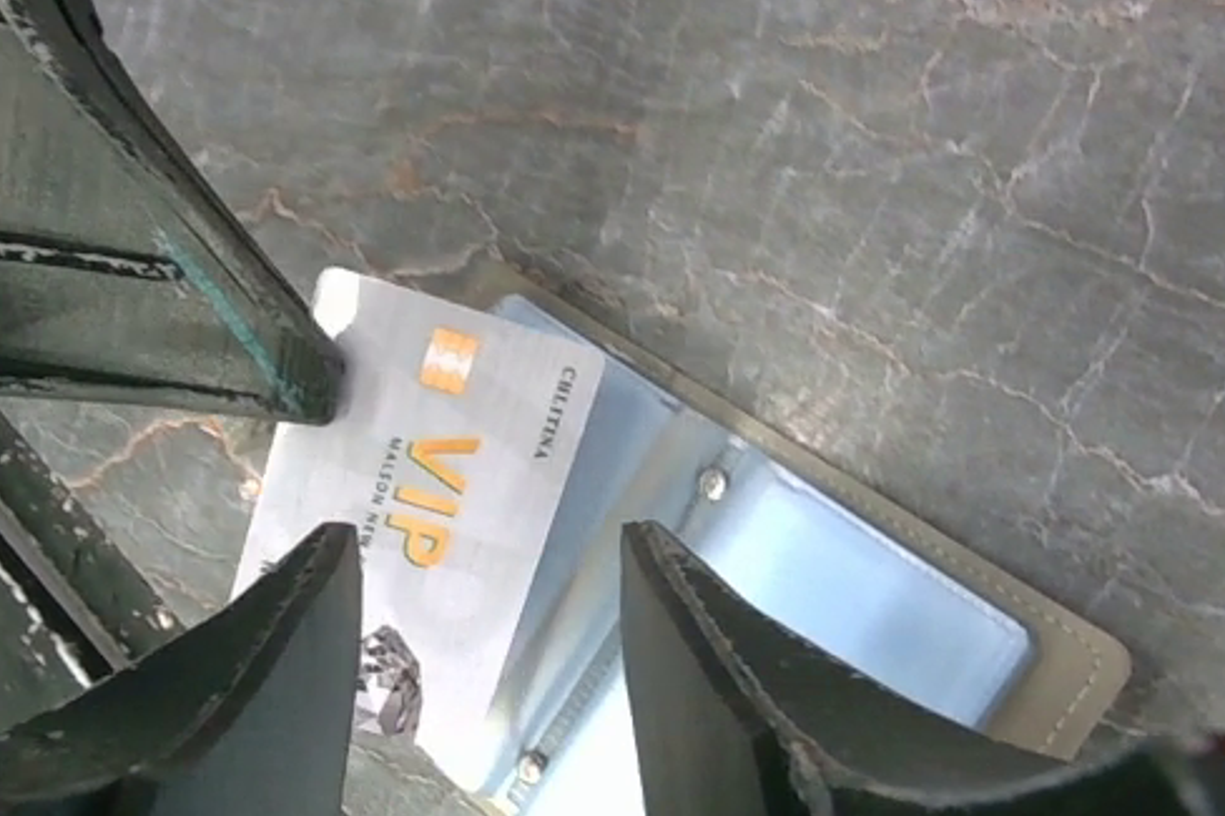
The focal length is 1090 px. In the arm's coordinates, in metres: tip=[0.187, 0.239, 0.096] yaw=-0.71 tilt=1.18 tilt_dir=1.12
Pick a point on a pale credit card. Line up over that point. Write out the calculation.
Pale credit card: pixel (435, 465)
Where the gripper would land: (714, 581)
Error right in the image: about -0.034 m
Error up in the image: about 0.020 m
Image right, in the arm's axes = (cos(yaw), sin(yaw)) = (cos(-0.71), sin(-0.71)) = (0.758, -0.652)
Image up, in the arm's axes = (-sin(yaw), cos(yaw)) = (0.652, 0.758)
Move = error right * image right + error up * image up = -0.034 * (0.758, -0.652) + 0.020 * (0.652, 0.758) = (-0.013, 0.037) m
Goal = tip + move = (0.187, 0.239) + (-0.013, 0.037) = (0.174, 0.276) m
Distance to move = sqrt((-0.013)^2 + 0.037^2) = 0.039 m
Lined up before the move (within 0.02 m)? 0.039 >= 0.02, so no
